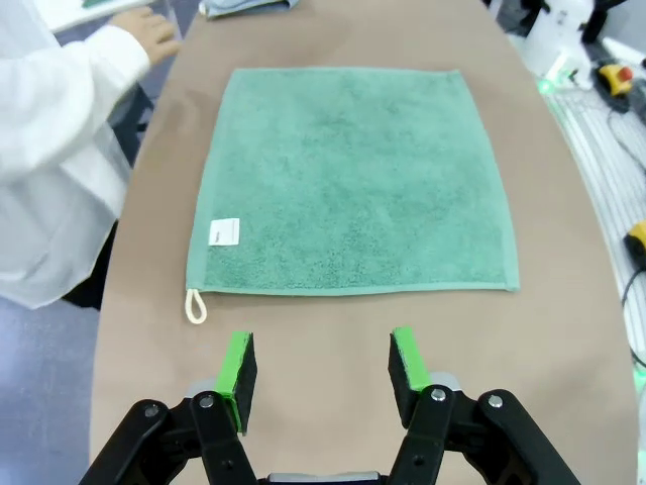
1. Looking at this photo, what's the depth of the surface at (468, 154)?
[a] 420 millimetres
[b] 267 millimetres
a
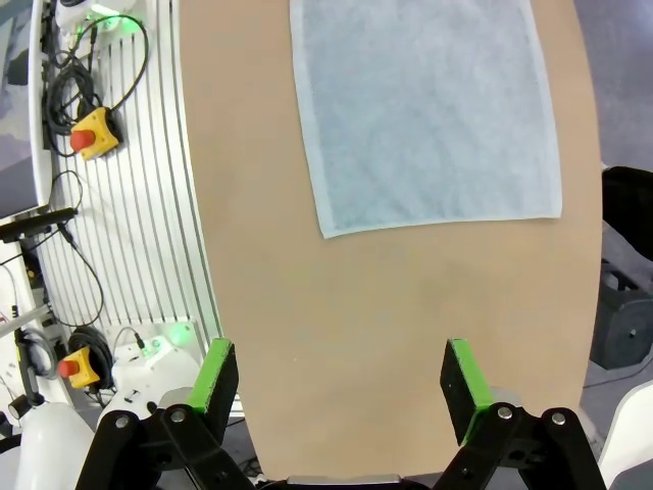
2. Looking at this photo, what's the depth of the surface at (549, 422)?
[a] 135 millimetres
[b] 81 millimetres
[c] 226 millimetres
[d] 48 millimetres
b
